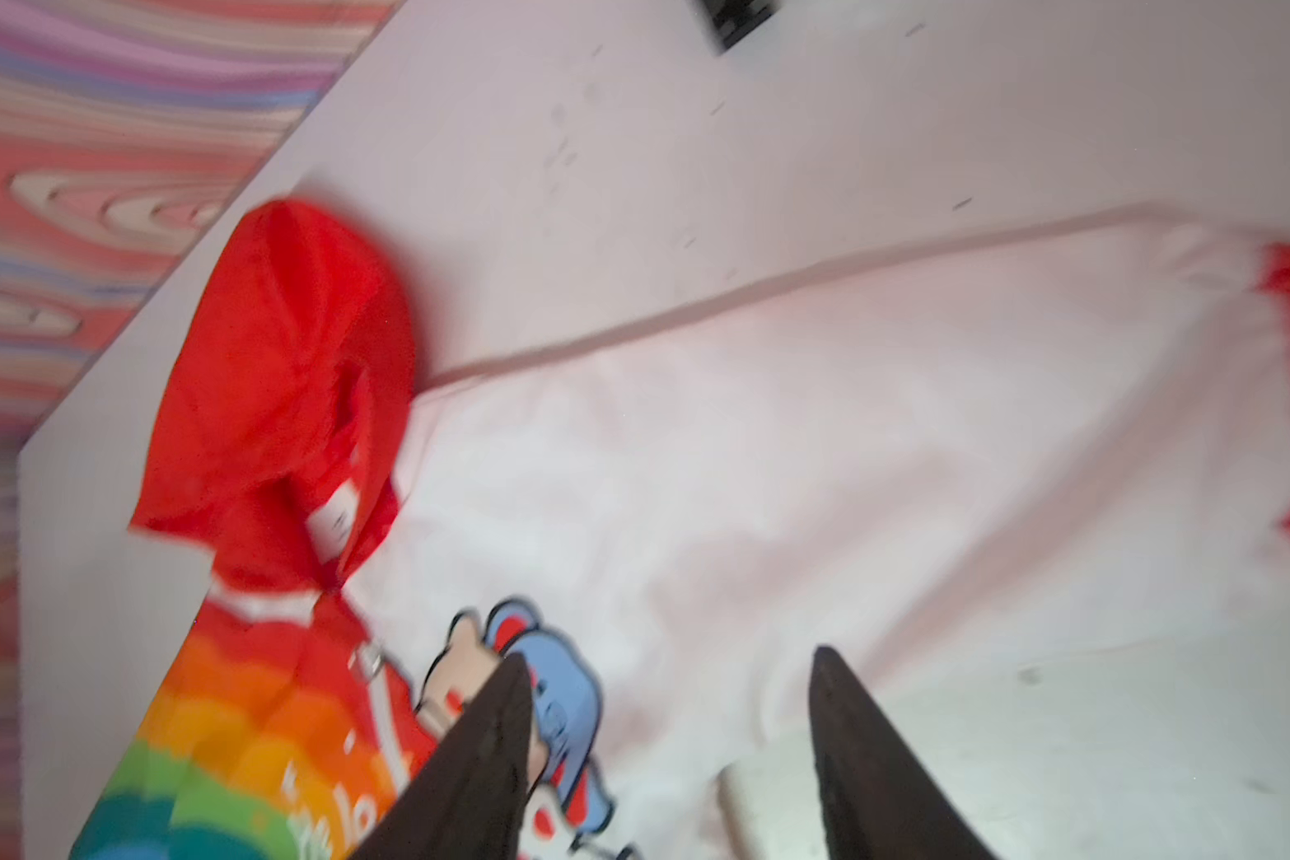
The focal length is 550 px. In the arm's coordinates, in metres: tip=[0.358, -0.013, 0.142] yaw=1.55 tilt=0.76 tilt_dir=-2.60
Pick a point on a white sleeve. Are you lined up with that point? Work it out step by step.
White sleeve: pixel (894, 428)
Where the gripper would land, going straight down: (840, 563)
Error right in the picture ≈ 0.022 m
Error up in the picture ≈ 0.047 m
Picture right, in the arm's axes = (cos(yaw), sin(yaw)) = (cos(1.55), sin(1.55)) = (0.021, 1.000)
Picture up, in the arm's axes = (-sin(yaw), cos(yaw)) = (-1.000, 0.021)
Move = error right · picture right + error up · picture up = 0.022 · (0.021, 1.000) + 0.047 · (-1.000, 0.021) = (-0.047, 0.023) m
Target = tip + move = (0.358, -0.013) + (-0.047, 0.023) = (0.311, 0.010) m
Length of the move = √((-0.047)² + 0.023²) = 0.052 m
Lined up (within 0.02 m)? 0.052 ≥ 0.02, so no
